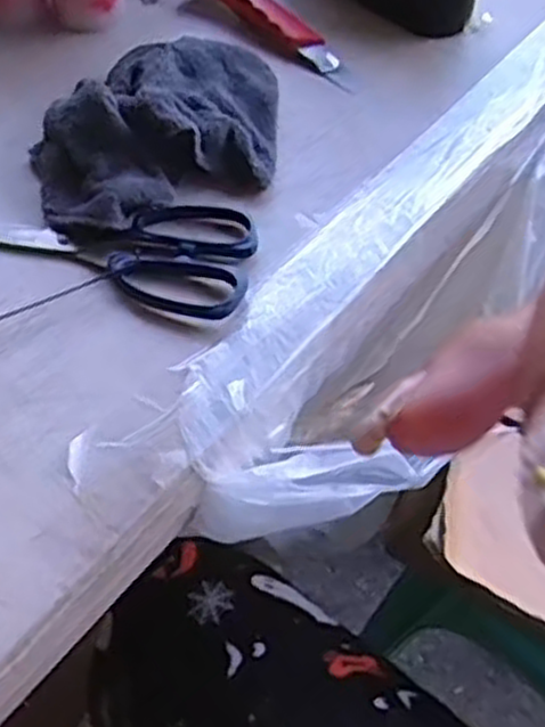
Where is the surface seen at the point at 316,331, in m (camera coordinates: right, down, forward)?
(0.023, -0.018, 0.471)

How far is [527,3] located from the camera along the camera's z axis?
2.215ft

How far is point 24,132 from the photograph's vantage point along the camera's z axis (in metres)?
0.553

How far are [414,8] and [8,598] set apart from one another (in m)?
0.504

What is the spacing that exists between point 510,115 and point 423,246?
0.410 ft

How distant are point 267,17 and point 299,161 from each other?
15.7cm

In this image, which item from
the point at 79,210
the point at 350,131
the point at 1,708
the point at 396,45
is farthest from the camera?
the point at 396,45

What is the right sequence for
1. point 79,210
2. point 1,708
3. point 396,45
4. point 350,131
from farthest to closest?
point 396,45
point 350,131
point 79,210
point 1,708

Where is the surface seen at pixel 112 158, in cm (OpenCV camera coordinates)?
(-9.3, -11.9, 49.8)

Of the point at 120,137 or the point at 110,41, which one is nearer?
the point at 120,137

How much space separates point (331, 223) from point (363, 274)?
0.134 ft

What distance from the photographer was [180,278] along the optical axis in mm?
472

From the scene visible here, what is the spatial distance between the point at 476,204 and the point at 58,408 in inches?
12.26

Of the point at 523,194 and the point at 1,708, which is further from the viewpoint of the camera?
the point at 523,194

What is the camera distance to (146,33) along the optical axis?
2.020ft

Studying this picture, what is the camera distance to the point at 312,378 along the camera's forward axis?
47.8 cm

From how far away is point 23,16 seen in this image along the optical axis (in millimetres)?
641

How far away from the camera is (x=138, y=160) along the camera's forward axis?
1.648ft

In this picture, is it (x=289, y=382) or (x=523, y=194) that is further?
(x=523, y=194)

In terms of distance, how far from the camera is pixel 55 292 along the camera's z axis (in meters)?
0.463

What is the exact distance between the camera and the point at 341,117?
582 mm

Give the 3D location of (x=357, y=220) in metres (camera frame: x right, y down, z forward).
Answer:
(0.050, -0.085, 0.519)

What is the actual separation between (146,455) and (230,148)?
20.2cm
